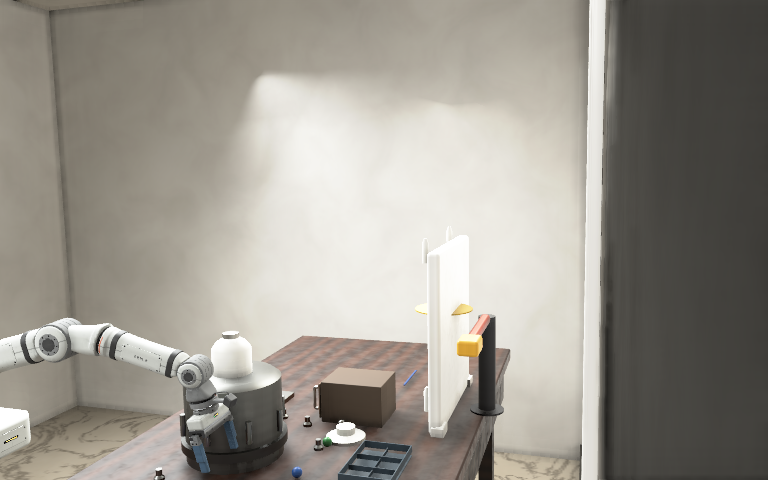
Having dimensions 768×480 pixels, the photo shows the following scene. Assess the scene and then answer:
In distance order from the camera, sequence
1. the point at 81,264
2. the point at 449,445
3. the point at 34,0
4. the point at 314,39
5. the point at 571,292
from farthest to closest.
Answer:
the point at 81,264 > the point at 34,0 > the point at 314,39 > the point at 571,292 > the point at 449,445

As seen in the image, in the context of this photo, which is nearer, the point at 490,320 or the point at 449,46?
the point at 490,320

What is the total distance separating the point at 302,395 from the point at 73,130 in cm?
276.1

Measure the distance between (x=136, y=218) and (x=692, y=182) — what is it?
3.973 metres

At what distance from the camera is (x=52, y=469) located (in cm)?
343.9

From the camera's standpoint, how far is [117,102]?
4.016 metres

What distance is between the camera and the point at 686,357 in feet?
1.757

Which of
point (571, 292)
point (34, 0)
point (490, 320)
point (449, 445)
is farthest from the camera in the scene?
point (34, 0)

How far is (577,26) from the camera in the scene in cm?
319.6

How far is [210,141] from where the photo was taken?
385.8 cm

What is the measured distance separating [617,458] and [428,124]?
7.380 ft

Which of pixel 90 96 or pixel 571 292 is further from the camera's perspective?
pixel 90 96

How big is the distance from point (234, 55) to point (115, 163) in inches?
41.26

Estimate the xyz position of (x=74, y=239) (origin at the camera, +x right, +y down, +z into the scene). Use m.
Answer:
(-1.996, -0.003, 4.228)

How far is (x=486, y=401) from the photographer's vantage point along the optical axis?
6.952ft

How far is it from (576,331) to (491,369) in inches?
55.45

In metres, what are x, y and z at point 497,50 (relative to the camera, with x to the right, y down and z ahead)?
(0.575, -0.959, 3.319)

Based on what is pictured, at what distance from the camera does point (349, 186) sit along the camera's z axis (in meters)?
3.635

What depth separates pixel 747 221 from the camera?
1.119 feet

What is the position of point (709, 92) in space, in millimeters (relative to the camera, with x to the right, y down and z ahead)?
(225, -102, 454)

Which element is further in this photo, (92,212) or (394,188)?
(92,212)

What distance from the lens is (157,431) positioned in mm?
2023

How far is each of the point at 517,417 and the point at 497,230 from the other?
100.8cm
